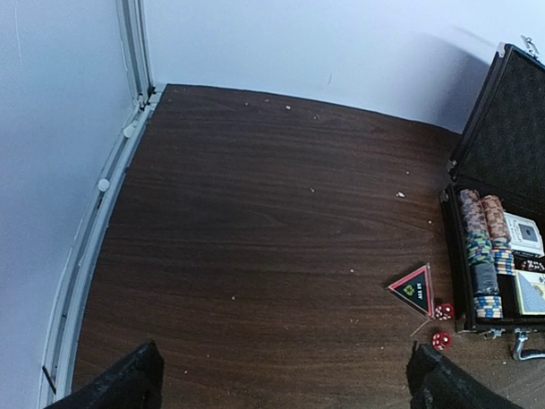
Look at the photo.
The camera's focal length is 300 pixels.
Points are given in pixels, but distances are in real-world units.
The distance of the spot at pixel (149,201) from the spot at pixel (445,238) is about 37.8 cm.
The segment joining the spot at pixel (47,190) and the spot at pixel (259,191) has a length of 25.0 cm.
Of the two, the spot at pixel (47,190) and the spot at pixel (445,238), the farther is the spot at pixel (445,238).
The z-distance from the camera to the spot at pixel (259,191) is 35.8 cm.
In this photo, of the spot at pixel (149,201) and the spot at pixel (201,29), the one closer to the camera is the spot at pixel (149,201).
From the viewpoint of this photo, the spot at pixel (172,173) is 35.8 cm away.
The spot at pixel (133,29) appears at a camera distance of 37.2 cm.
